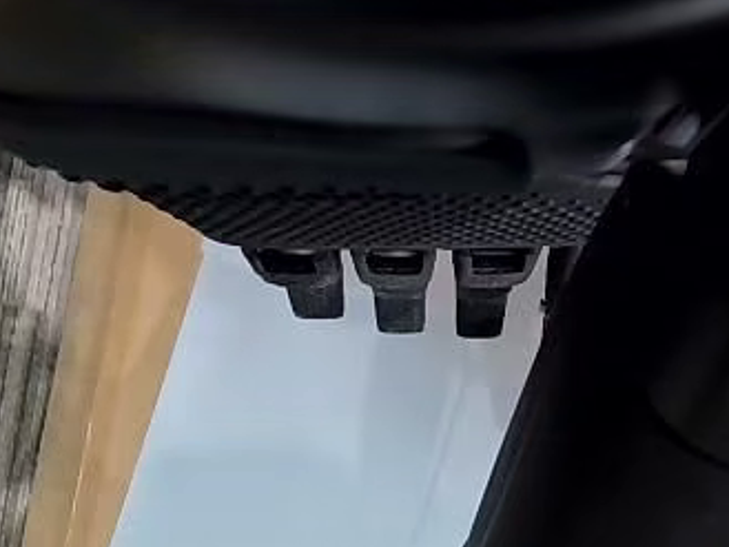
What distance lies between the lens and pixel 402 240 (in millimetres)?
92

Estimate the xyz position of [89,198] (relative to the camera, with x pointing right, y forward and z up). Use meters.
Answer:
(-0.201, 0.545, 0.052)

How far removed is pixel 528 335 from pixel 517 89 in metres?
0.13

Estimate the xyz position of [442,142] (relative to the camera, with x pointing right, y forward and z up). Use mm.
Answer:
(7, 65, 12)

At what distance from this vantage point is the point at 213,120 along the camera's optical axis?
6.6 cm

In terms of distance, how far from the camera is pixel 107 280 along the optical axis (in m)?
0.55

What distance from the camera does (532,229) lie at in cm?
8.4

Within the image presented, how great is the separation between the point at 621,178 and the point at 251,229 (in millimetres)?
49

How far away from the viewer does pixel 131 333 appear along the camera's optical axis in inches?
22.08

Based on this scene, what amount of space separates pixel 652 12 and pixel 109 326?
55.1 centimetres

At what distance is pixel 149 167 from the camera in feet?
0.24

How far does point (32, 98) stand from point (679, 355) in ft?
0.20

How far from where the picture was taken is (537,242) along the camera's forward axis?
8.8 cm

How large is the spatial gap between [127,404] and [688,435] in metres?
0.56

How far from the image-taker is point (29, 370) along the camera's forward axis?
52.4 centimetres

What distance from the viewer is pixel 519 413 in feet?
0.24

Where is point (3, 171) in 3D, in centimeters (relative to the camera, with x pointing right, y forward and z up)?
(-24.4, 51.3, 6.5)
